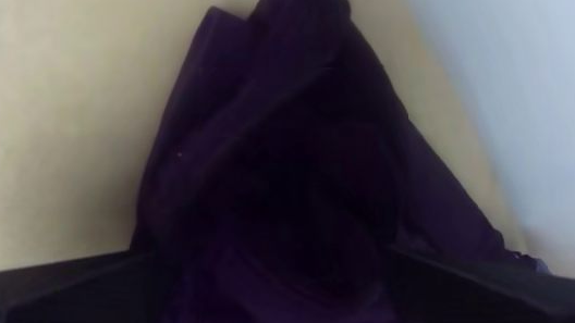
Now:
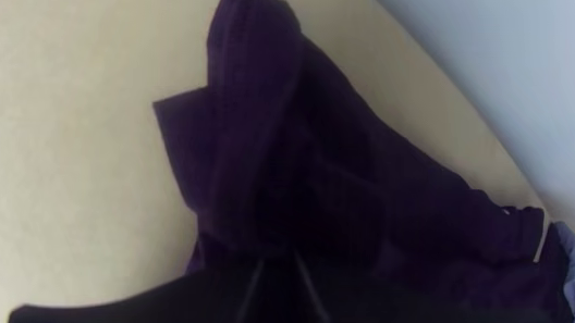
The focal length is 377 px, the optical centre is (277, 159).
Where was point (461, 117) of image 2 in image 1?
[474, 149]
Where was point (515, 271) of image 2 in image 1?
hidden
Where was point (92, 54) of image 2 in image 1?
[86, 18]
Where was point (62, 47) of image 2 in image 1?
[44, 0]
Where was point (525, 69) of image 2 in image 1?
[531, 102]
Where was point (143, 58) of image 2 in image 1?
[159, 34]
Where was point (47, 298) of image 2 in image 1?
out of view
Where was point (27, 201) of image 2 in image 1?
out of view
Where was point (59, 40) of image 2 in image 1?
out of view
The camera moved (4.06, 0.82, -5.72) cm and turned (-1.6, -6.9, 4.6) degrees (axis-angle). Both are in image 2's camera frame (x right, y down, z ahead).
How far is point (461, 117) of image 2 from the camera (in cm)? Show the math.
Match in image 1: (474, 149)
Lens distortion: too large to triangulate
Estimated depth ≈ 38.8 cm
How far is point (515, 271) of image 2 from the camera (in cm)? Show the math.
Match in image 1: hidden, so can't triangulate
Estimated depth ≈ 33.0 cm
